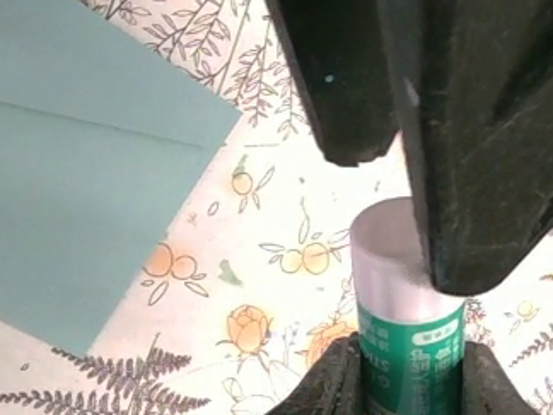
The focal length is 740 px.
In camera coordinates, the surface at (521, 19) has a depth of 7.2 centimetres.
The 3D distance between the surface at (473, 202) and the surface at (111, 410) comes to 23.6 centimetres.
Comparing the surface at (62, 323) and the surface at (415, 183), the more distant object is the surface at (62, 323).
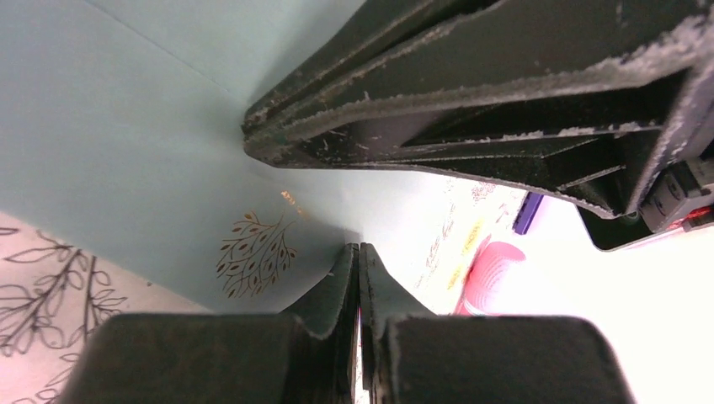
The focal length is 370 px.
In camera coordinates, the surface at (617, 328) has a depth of 40.2 centimetres.
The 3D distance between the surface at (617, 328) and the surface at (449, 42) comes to 46.7 centimetres.
